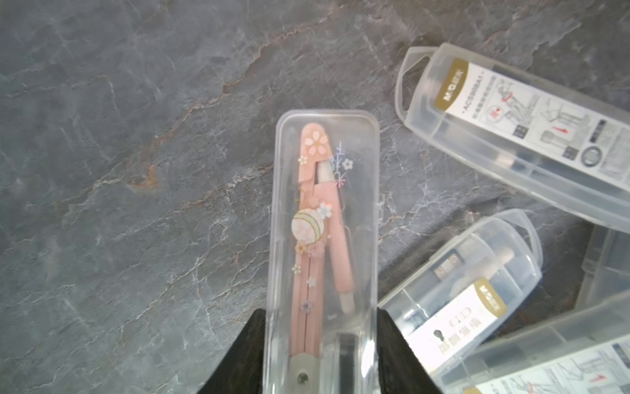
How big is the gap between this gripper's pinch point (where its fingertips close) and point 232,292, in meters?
0.064

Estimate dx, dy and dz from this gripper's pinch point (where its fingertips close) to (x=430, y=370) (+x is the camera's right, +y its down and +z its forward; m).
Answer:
(0.055, 0.032, 0.015)

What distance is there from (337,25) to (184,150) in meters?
0.109

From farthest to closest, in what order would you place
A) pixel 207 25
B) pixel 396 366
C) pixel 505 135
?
pixel 207 25, pixel 505 135, pixel 396 366

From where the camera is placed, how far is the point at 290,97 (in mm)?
125

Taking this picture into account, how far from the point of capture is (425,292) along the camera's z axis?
0.380 feet

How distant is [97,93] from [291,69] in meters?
0.114

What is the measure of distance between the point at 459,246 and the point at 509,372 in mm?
58

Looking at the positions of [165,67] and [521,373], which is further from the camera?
[165,67]

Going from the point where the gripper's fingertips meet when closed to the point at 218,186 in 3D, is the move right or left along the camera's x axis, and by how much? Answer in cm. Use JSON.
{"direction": "left", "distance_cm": 5.9}

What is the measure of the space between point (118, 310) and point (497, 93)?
234 millimetres

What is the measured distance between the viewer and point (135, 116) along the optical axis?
5.02 inches

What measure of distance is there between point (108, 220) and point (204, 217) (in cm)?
5.8

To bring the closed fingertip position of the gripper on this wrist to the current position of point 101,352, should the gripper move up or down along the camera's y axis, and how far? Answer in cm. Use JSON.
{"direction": "down", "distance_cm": 4.0}

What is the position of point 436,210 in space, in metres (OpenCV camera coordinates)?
(0.066, 0.008, 0.126)

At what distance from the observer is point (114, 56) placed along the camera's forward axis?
0.413ft

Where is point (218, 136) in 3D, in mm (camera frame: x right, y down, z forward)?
(-59, -31, 127)

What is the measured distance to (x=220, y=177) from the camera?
12.8cm

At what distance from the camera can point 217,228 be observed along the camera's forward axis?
130mm

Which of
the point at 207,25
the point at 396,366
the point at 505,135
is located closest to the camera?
the point at 396,366

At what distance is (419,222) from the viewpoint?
126mm

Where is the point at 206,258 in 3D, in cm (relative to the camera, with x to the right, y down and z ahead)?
(-6.8, 3.5, 13.1)

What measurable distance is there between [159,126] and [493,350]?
216mm

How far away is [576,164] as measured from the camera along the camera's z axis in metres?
0.095

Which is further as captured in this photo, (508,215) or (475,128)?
(508,215)

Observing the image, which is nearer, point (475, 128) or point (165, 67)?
point (475, 128)

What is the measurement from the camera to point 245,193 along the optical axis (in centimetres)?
12.8
